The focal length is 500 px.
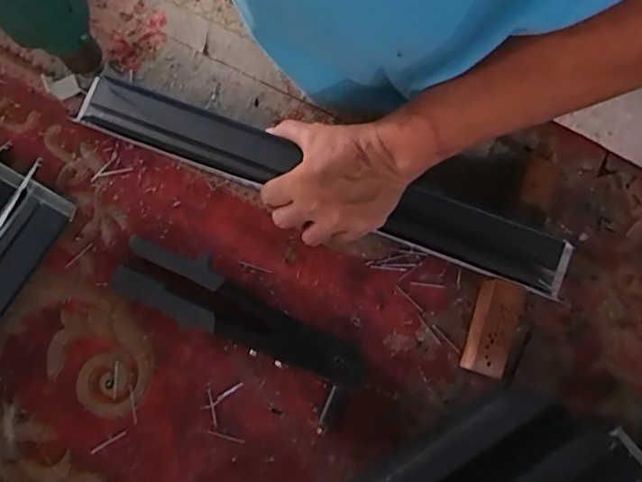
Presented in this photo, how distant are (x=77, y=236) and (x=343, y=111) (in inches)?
11.37

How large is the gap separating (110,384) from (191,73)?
1.053 ft

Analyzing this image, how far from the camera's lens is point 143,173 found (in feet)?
1.654

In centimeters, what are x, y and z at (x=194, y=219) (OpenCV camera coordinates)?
(-12.7, -2.1, 49.7)

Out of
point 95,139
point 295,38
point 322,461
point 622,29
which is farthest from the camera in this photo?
point 95,139

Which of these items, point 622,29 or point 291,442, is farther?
point 291,442

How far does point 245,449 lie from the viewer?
46.3cm

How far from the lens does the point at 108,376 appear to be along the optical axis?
0.469 meters

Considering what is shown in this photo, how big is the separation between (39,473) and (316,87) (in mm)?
433

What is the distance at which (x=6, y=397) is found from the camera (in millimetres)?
462

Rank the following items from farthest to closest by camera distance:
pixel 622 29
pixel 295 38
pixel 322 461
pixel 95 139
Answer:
1. pixel 95 139
2. pixel 322 461
3. pixel 295 38
4. pixel 622 29

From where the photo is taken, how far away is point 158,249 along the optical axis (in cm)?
48.0

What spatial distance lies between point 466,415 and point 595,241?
0.702 feet

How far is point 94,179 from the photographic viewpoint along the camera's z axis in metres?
0.500

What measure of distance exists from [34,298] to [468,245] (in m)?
0.420

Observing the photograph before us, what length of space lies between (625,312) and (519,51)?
0.324m

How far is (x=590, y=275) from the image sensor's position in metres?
0.499

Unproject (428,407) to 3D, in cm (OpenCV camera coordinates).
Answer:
(10.1, 15.6, 47.3)

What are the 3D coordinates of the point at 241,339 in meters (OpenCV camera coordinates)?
(-0.073, 0.090, 0.457)

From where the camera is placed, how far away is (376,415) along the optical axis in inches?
18.58

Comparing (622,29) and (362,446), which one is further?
(362,446)

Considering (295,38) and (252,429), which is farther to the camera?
(252,429)

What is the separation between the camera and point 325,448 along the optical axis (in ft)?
1.520
